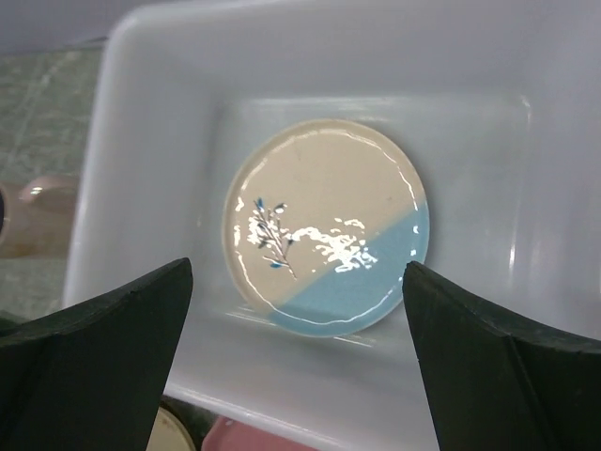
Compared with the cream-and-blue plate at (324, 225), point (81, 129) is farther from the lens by 15.2 cm.
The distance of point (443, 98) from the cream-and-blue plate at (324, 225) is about 16.1 cm.
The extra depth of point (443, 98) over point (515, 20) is 9.5 cm.
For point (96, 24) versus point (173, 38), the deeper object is point (96, 24).
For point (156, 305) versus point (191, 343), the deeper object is point (191, 343).
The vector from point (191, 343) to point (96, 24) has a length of 42.5 cm.
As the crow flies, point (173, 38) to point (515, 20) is 27.2 cm.
